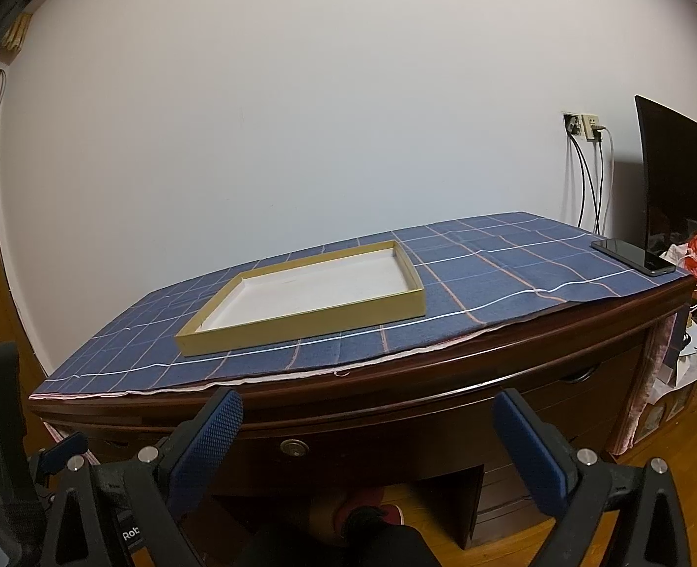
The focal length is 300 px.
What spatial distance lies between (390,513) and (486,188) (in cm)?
85.0

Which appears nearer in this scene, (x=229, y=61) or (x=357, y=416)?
(x=357, y=416)

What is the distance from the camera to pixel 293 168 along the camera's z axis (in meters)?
0.63

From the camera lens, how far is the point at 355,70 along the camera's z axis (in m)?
0.55

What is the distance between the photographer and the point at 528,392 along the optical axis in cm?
22.1

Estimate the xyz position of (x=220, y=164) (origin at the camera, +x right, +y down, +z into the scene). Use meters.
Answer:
(-0.299, -0.277, 0.615)

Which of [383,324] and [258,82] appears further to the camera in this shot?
[258,82]

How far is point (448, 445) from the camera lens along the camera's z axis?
0.23 metres

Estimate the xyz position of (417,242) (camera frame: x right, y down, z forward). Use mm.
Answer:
(124, -75, 532)

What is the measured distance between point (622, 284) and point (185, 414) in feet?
1.45

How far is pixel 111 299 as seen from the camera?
70.7cm

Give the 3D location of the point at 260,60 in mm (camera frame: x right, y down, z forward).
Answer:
(-211, -519, 534)

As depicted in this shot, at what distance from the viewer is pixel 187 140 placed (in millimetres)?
589

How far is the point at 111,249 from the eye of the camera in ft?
2.16

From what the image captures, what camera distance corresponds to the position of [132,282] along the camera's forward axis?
69.5cm

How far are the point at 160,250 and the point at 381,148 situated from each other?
601 millimetres

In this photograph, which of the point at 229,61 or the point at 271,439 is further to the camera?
the point at 229,61

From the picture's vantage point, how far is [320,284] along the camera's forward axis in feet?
1.32

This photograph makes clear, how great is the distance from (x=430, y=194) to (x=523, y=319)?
1.628ft

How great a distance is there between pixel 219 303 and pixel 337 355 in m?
0.24

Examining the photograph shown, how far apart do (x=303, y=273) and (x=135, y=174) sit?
57.1cm
